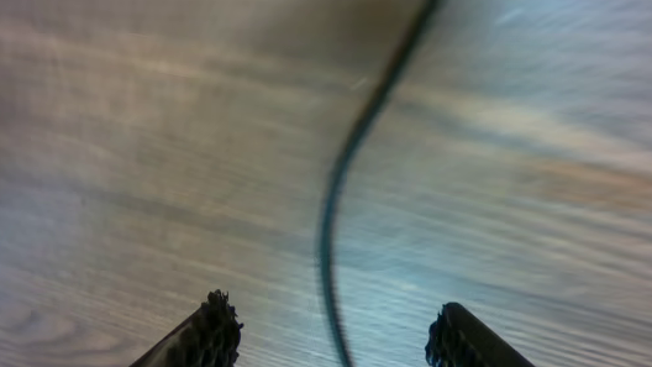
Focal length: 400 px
the point at (x=37, y=94) depth from viewpoint: 0.190 m
closer to viewer the point at (x=543, y=194) vs the point at (x=80, y=198): The point at (x=543, y=194)
the point at (x=453, y=310) camera range: 0.086 m
